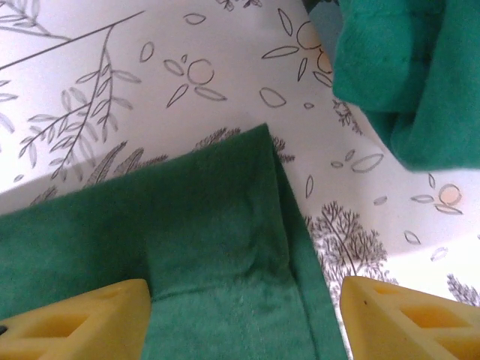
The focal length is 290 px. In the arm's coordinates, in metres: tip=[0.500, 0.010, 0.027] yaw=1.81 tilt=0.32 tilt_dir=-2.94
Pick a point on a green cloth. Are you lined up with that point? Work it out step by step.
Green cloth: at (205, 224)
Where the gripper would land: (245, 278)
Offset right in the image ≈ -0.013 m
Offset up in the image ≈ 0.020 m
Image right, in the arm's axes = (cos(yaw), sin(yaw)) = (cos(1.81), sin(1.81)) = (-0.237, 0.972)
Image up, in the arm's axes = (-sin(yaw), cos(yaw)) = (-0.972, -0.237)
Move = offset right × image right + offset up × image up = -0.013 × (-0.237, 0.972) + 0.020 × (-0.972, -0.237) = (-0.016, -0.017) m
Goal = tip + move = (0.500, 0.010) + (-0.016, -0.017) = (0.484, -0.007) m
Distance to move = √((-0.016)² + (-0.017)²) = 0.023 m
Lined up (within 0.02 m)? 0.023 ≥ 0.02, so no
